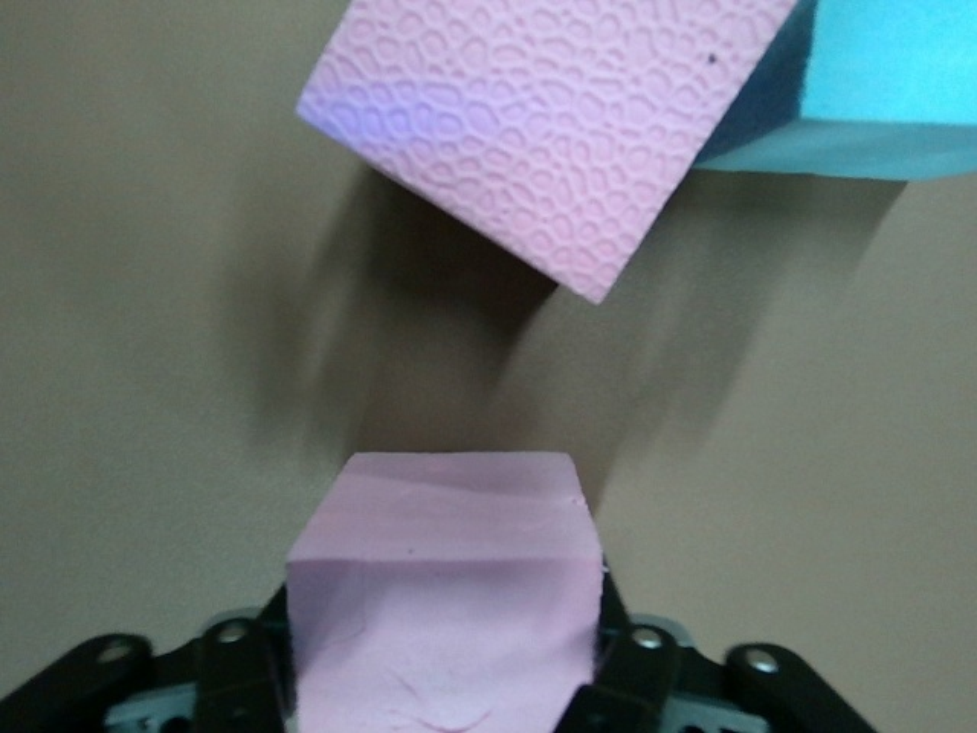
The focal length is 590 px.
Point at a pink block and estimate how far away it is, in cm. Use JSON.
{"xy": [446, 568], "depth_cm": 11.5}
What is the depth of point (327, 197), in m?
0.157
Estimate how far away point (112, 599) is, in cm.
18.2
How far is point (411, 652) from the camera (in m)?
0.118
